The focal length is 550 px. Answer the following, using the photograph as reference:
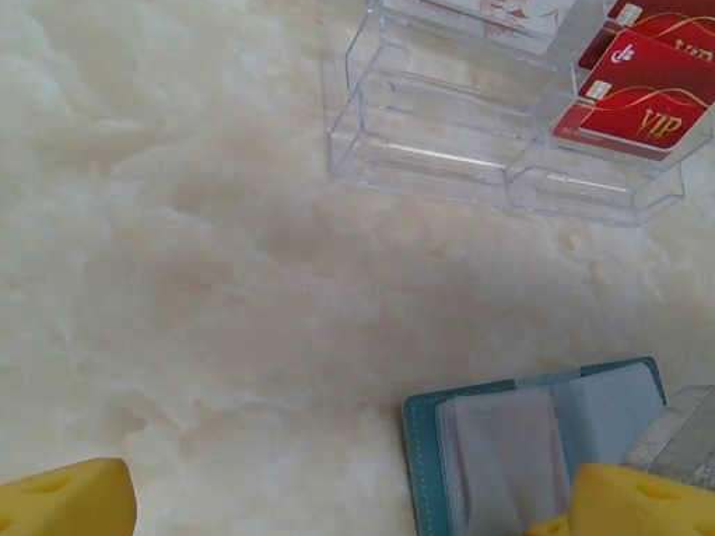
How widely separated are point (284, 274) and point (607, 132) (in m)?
0.185

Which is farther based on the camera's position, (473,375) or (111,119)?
(473,375)

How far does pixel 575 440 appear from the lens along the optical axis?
243 mm

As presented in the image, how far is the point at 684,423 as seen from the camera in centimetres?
12.5

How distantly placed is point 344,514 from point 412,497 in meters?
0.029

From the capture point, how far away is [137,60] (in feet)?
0.707

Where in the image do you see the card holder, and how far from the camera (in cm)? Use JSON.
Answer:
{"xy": [430, 508], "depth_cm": 20.3}

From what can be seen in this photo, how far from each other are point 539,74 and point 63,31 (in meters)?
0.250

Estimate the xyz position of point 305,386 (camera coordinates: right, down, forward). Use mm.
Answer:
(-19, 44, 204)

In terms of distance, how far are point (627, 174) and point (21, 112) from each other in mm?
316

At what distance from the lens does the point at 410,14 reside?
8.75 inches

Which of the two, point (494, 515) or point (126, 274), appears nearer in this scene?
point (126, 274)

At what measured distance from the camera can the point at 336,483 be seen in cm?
19.7

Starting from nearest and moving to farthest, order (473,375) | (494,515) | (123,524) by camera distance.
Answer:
(123,524)
(494,515)
(473,375)

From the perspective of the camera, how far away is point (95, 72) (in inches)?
8.13

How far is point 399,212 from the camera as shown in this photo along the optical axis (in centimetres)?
25.0

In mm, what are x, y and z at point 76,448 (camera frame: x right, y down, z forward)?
(-86, 55, 165)

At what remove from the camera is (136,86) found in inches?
8.35
